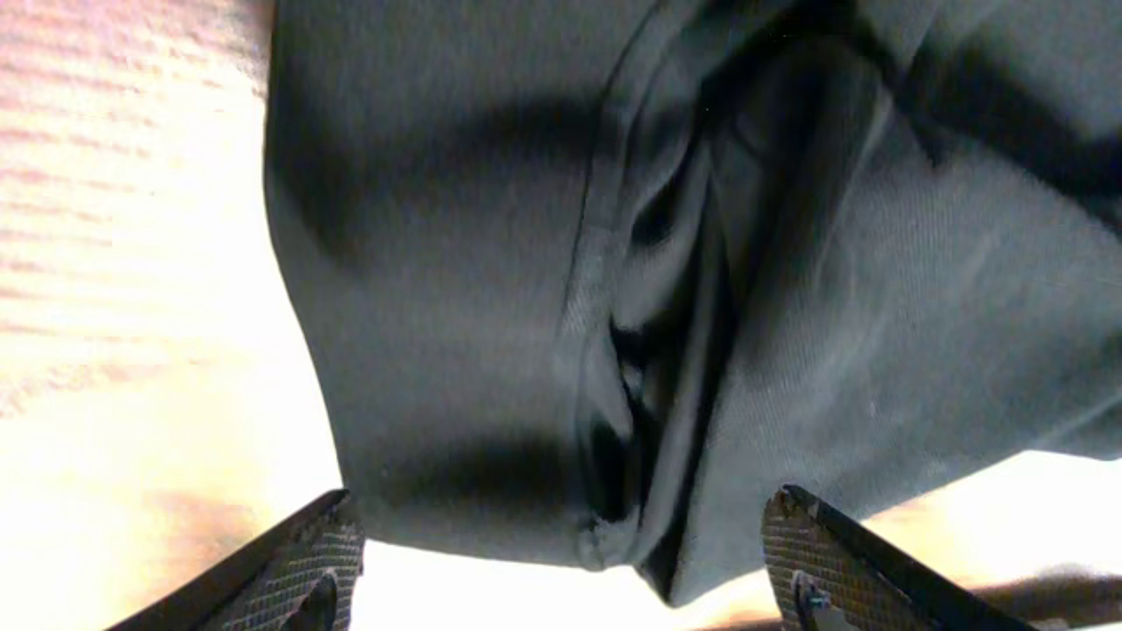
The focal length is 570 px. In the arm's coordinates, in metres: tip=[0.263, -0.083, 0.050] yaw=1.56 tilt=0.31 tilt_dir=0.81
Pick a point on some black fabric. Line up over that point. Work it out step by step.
Black fabric: pixel (698, 248)
Spot straight below the gripper: (503, 298)
Gap right in the picture ≈ 0.047 m
Gap up in the picture ≈ 0.014 m
Picture right, in the arm's axes = (cos(yaw), sin(yaw)) = (cos(1.56), sin(1.56)) = (0.011, 1.000)
Picture up, in the arm's axes = (-sin(yaw), cos(yaw)) = (-1.000, 0.011)
Move = gap right × picture right + gap up × picture up = 0.047 × (0.011, 1.000) + 0.014 × (-1.000, 0.011) = (-0.013, 0.047) m
New position = tip + move = (0.263, -0.083) + (-0.013, 0.047) = (0.250, -0.036) m
Length of the move = √((-0.013)² + 0.047²) = 0.049 m
Lined up before the move (within 0.02 m)? 0.049 ≥ 0.02, so no
